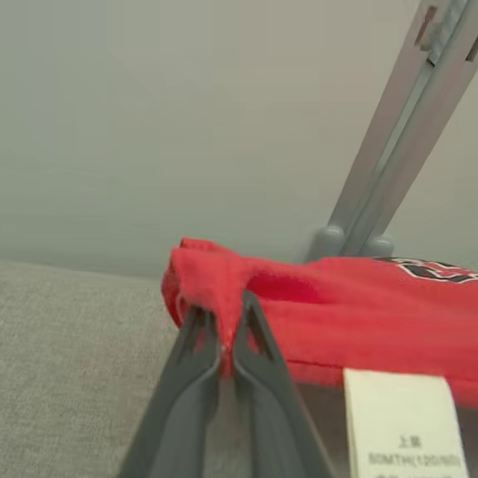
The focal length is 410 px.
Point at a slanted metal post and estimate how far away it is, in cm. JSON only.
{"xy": [412, 120], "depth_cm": 44.2}
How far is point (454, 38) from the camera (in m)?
0.386
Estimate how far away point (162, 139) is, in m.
0.472
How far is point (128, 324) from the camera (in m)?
0.239
